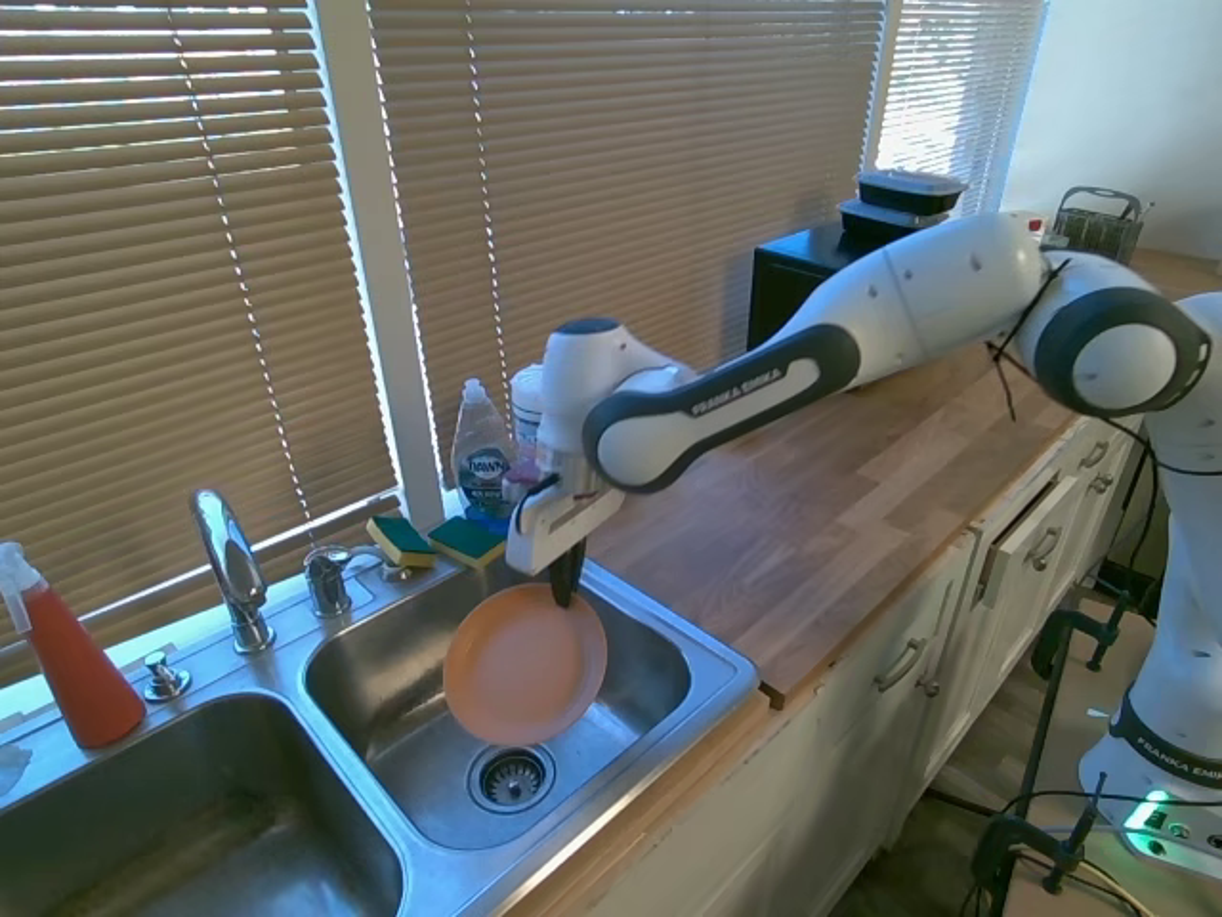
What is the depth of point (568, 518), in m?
0.841
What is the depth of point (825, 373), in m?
0.652
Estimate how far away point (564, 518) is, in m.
0.838
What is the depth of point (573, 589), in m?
0.927
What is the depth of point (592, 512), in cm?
89.1
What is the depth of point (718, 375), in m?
0.669
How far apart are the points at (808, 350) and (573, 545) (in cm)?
37.4
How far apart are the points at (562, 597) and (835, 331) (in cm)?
46.8
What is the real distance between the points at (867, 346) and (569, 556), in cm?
41.3
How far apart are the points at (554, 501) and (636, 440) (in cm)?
15.6
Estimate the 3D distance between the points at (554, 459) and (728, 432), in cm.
21.7
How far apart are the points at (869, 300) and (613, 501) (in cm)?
39.9
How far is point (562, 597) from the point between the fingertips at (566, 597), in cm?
1.0
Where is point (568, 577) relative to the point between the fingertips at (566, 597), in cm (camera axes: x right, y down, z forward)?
0.4, -2.9, -3.3
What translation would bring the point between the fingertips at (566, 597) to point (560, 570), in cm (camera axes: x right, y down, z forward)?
-0.5, -3.8, -3.2
